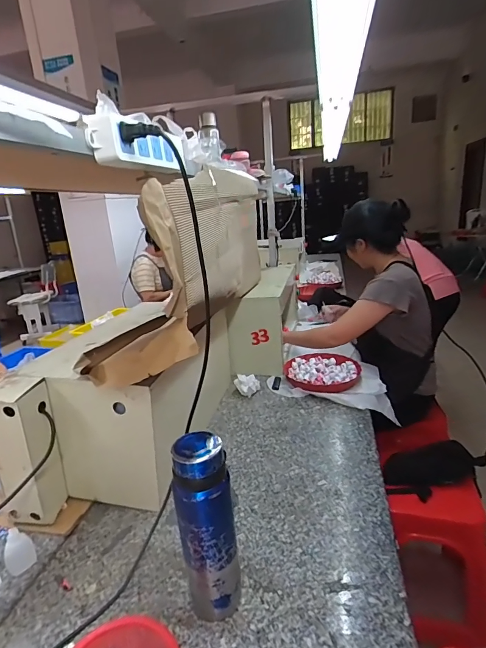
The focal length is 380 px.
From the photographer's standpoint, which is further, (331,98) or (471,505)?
(331,98)

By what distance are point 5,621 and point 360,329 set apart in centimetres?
112.5

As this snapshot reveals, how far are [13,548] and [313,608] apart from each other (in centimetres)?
51.3

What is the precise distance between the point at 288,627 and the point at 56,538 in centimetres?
45.2

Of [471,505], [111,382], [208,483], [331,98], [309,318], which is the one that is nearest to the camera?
[208,483]

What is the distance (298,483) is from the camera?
0.80 m

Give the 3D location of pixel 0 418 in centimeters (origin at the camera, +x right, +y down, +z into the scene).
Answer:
(-42.0, 16.4, 65.2)

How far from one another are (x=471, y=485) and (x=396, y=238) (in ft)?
2.60

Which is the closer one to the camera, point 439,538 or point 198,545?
point 198,545

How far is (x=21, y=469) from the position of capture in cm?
68.2

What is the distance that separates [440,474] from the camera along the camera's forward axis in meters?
1.14

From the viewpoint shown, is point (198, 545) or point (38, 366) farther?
point (38, 366)

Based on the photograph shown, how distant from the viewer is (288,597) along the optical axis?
1.877 ft

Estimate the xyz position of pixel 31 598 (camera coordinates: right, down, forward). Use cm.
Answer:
(-34.3, 44.5, 61.1)

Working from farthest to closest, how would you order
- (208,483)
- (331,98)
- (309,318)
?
1. (309,318)
2. (331,98)
3. (208,483)

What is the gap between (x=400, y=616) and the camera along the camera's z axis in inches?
20.96

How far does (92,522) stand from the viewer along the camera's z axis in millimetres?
751

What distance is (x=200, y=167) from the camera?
800mm

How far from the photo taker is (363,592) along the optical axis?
567mm

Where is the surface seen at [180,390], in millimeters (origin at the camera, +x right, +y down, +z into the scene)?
(-129, 136, 776)

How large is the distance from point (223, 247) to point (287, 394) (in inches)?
19.79

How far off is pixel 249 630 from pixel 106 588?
0.803ft

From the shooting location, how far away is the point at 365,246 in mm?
1311
